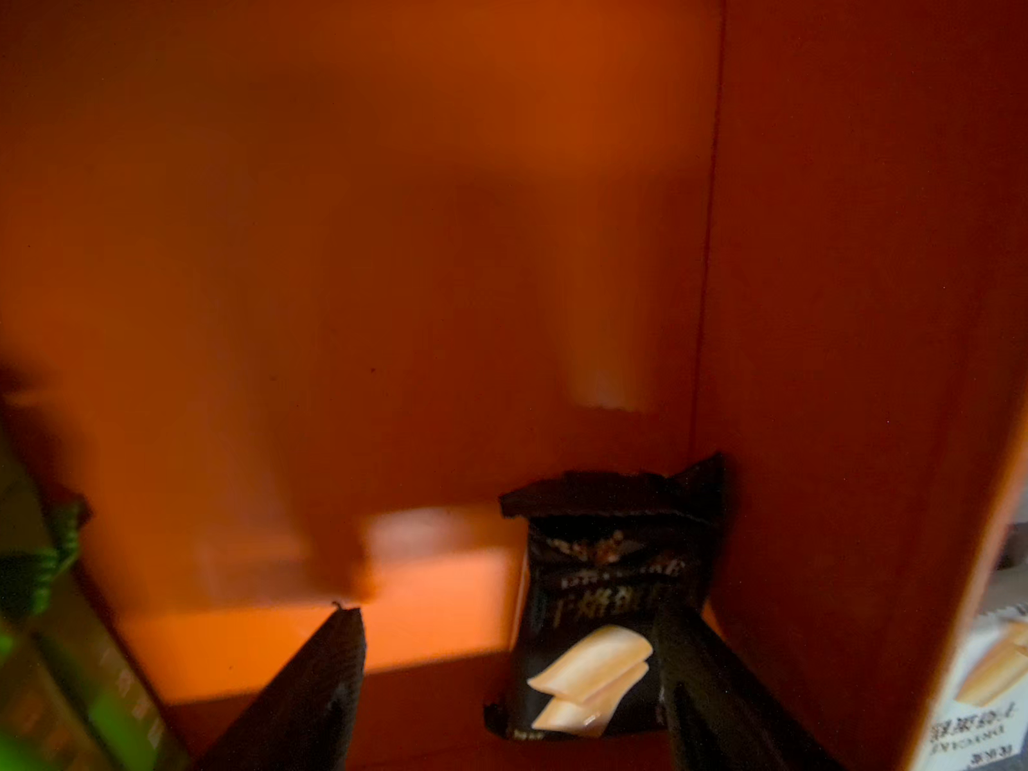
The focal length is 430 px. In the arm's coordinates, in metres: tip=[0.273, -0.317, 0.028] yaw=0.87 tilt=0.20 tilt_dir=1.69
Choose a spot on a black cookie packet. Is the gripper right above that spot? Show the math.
Black cookie packet: pixel (593, 602)
Where the gripper would land: (511, 628)
Offset right in the image: about 0.017 m
Offset up in the image: about 0.009 m
Image right, in the arm's axes = (cos(yaw), sin(yaw)) = (cos(0.87), sin(0.87)) = (0.645, 0.764)
Image up, in the arm's axes = (-sin(yaw), cos(yaw)) = (-0.764, 0.645)
Move = offset right * image right + offset up * image up = 0.017 * (0.645, 0.764) + 0.009 * (-0.764, 0.645) = (0.004, 0.019) m
Goal = tip + move = (0.273, -0.317) + (0.004, 0.019) = (0.277, -0.298) m
Distance to move = sqrt(0.004^2 + 0.019^2) = 0.019 m
Lined up (within 0.02 m)? 0.019 < 0.02, so yes
